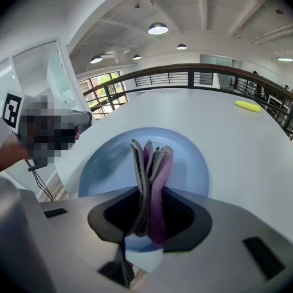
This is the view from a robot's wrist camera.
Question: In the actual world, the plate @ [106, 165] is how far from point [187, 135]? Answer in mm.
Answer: About 234 mm.

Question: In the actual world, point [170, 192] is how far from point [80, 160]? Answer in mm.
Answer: About 304 mm.

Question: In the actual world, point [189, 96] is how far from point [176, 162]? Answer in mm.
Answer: About 546 mm.

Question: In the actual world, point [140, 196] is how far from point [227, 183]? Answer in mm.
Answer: About 164 mm.

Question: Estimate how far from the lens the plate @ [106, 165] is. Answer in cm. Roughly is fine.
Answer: It's 20 cm away.

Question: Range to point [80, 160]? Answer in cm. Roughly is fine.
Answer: About 26 cm.

